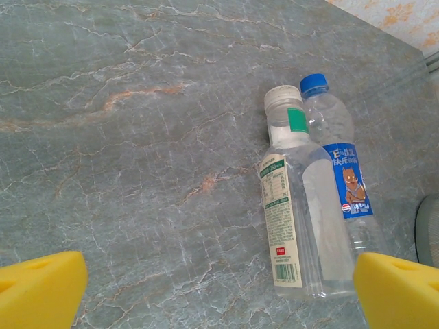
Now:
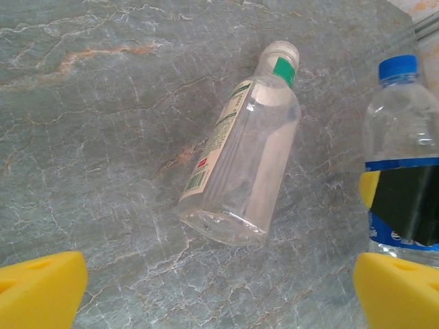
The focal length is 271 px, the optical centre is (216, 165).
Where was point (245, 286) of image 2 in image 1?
[265, 310]
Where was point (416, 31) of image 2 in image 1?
[427, 65]
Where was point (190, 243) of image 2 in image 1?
[212, 265]
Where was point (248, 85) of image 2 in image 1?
moved
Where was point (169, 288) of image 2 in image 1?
[193, 308]
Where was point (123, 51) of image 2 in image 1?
[156, 92]
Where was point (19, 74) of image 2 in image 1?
[72, 113]
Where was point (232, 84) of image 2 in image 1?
[251, 118]
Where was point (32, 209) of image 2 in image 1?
[76, 229]
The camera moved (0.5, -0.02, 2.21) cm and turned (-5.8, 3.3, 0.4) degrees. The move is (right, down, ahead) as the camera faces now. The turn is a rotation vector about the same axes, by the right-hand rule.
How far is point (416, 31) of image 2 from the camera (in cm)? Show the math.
Same point in image 1: (427, 65)
Lens distortion: small
Corrected for the turn = (427, 65) rotated by (5.8, -3.3, -0.4) degrees = (411, 36)
Parallax in x = 411 − 416 = -5 px, too small to triangulate
Depth ≈ 60.4 cm
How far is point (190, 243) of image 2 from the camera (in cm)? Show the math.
Same point in image 1: (212, 265)
Lens distortion: small
Corrected for the turn = (212, 265) rotated by (5.8, -3.3, -0.4) degrees = (197, 235)
Parallax in y = 235 − 243 = -8 px, too small to triangulate
Depth ≈ 22.1 cm
